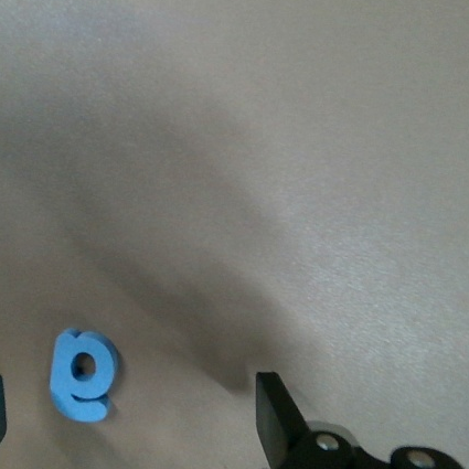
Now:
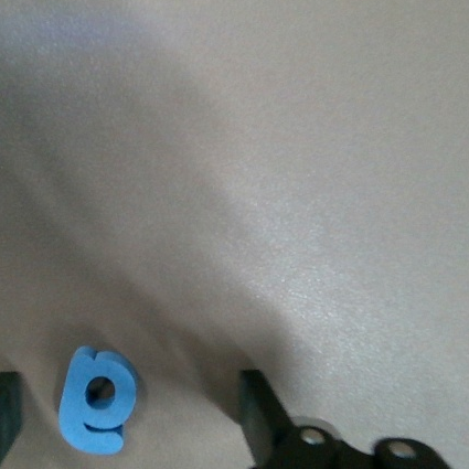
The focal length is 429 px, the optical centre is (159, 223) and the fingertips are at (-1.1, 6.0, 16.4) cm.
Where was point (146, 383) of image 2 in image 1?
[125, 358]
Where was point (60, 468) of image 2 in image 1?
[56, 436]
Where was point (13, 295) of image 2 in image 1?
[14, 285]
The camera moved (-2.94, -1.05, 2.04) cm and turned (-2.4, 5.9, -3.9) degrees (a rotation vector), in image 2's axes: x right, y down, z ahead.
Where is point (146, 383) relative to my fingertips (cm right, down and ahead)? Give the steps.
In image 1: (125, 358)
Lens distortion: small
Corrected for the turn = (125, 358) rotated by (2.4, -5.9, 3.9) degrees = (72, 336)
Parallax in x = 72 − 146 = -74 px
Pixels from centre = 72 − 159 = -87 px
Depth = (focal length × move right − pixels from centre × move ahead) / parallax = (429 × (-2.94) − (-87) × 2.04) / (-74) = (-1261.26 − (-177.48)) / (-74) = -1083.78 / (-74) = 14.6 cm
Right of the camera = (x − centre x) × depth / focal length = (146 − 159) × 14.6 / 429 = -0.4 cm
Down from the camera = (y − centre y) × depth / focal length = (383 − 223) × 14.6 / 429 = 5.4 cm
Offset = (right, down, depth) − fingertips = (-0.4, 5.4, 14.6) − (-1.1, 6.0, 16.4) = (0.7, -0.6, -1.8) cm
Between the fingers? yes
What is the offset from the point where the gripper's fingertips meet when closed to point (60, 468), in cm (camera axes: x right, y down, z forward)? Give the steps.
In image 1: (56, 436)
Lens distortion: small
Corrected for the turn = (56, 436) rotated by (2.4, -5.9, 3.9) degrees = (-4, 411)
Parallax in x = -4 − 60 = -64 px
Pixels from centre = -4 − 159 = -163 px
Depth = (focal length × move right − pixels from centre × move ahead) / parallax = (429 × (-2.94) − (-163) × 2.04) / (-64) = (-1261.26 − (-332.52)) / (-64) = -928.74 / (-64) = 14.5 cm
Right of the camera = (x − centre x) × depth / focal length = (60 − 159) × 14.5 / 429 = -3.3 cm
Down from the camera = (y − centre y) × depth / focal length = (468 − 223) × 14.5 / 429 = 8.3 cm
Offset = (right, down, depth) − fingertips = (-3.3, 8.3, 14.5) − (-1.1, 6.0, 16.4) = (-2.2, 2.3, -1.9) cm
Between the fingers? no
